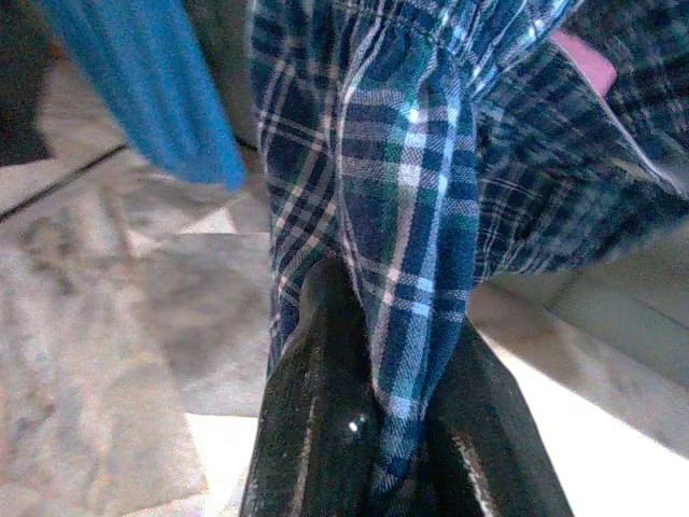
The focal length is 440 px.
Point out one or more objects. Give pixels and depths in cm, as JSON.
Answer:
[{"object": "plaid cloth", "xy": [404, 248], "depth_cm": 6.1}]

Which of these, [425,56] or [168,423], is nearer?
[425,56]

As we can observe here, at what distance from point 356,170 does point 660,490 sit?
95.4 centimetres

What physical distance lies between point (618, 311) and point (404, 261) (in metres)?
0.843

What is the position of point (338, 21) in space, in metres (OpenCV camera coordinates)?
(-0.002, -0.046, 0.085)

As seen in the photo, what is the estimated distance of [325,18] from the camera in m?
0.091

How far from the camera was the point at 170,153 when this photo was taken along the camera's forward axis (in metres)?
0.832

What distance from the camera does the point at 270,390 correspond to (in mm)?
64

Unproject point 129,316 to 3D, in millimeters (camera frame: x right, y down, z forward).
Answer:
(-459, 125, 917)

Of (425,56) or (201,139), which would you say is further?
(201,139)

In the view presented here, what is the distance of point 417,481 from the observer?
0.059 m

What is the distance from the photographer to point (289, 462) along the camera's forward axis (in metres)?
0.053

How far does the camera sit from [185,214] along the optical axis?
1.076m

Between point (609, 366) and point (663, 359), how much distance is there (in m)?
0.106

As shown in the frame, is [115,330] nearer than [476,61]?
No

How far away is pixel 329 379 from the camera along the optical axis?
2.31 inches

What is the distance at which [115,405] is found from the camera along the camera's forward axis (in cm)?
81.3

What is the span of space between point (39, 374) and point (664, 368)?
3.891ft
